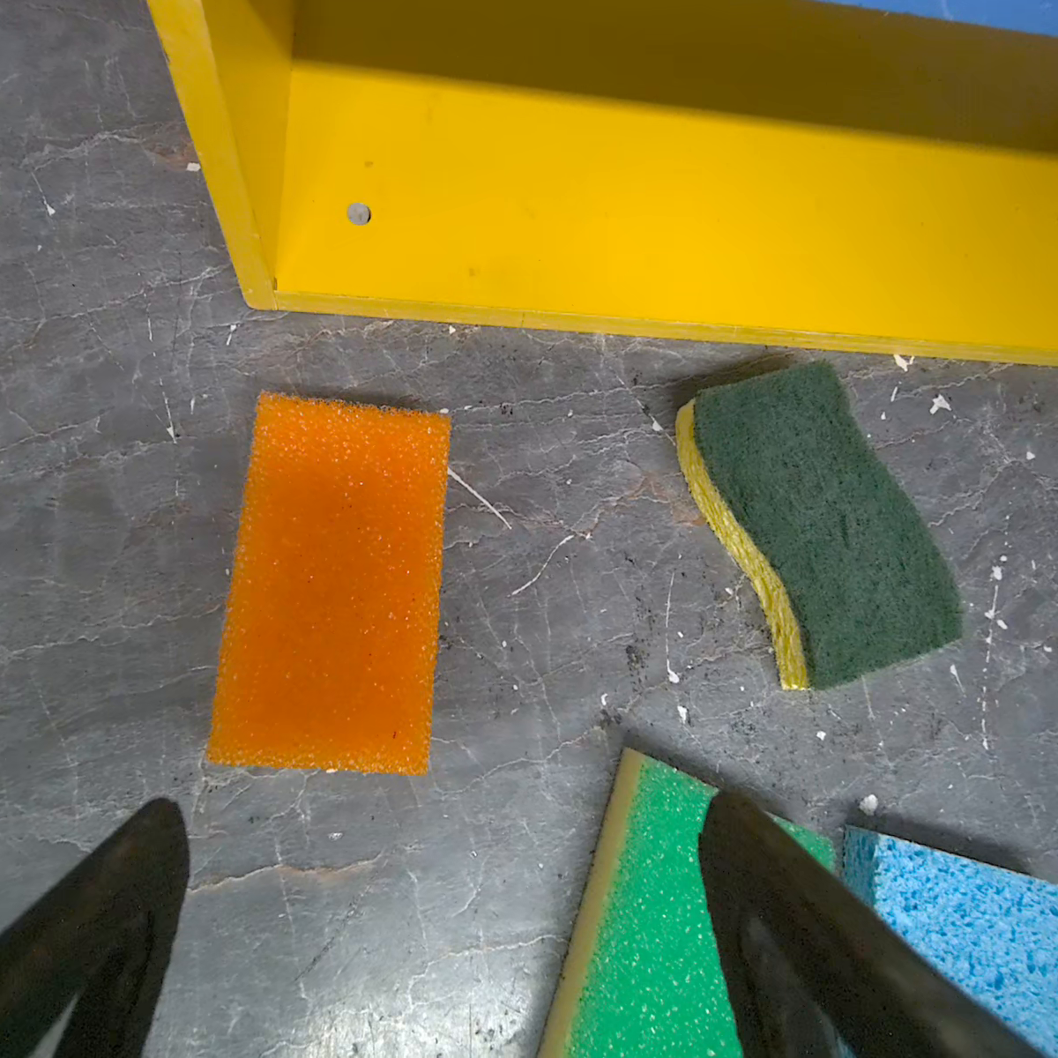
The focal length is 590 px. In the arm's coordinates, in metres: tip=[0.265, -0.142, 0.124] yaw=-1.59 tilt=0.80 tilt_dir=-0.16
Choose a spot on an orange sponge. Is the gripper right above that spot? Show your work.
Orange sponge: at (327, 655)
Where the gripper would land: (406, 781)
Gap right in the image ≈ -0.026 m
Gap up in the image ≈ 0.035 m
Image right, in the arm's axes = (cos(yaw), sin(yaw)) = (cos(-1.59), sin(-1.59)) = (-0.019, -1.000)
Image up, in the arm's axes = (-sin(yaw), cos(yaw)) = (1.000, -0.019)
Move = gap right * image right + gap up * image up = -0.026 * (-0.019, -1.000) + 0.035 * (1.000, -0.019) = (0.035, 0.025) m
New position = tip + move = (0.265, -0.142) + (0.035, 0.025) = (0.300, -0.117) m
Distance to move = sqrt(0.035^2 + 0.025^2) = 0.043 m
Lined up (within 0.02 m)? 0.043 >= 0.02, so no
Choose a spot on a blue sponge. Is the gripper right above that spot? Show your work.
Blue sponge: at (991, 923)
Where the gripper would land: (406, 781)
Gap right in the image ≈ 0.196 m
Gap up in the image ≈ -0.045 m
Image right, in the arm's axes = (cos(yaw), sin(yaw)) = (cos(-1.59), sin(-1.59)) = (-0.019, -1.000)
Image up, in the arm's axes = (-sin(yaw), cos(yaw)) = (1.000, -0.019)
Move = gap right * image right + gap up * image up = 0.196 * (-0.019, -1.000) + (-0.045) * (1.000, -0.019) = (-0.049, -0.195) m
New position = tip + move = (0.265, -0.142) + (-0.049, -0.195) = (0.216, -0.337) m
Distance to move = sqrt((-0.049)^2 + (-0.195)^2) = 0.201 m
Lined up (within 0.02 m)? 0.201 >= 0.02, so no
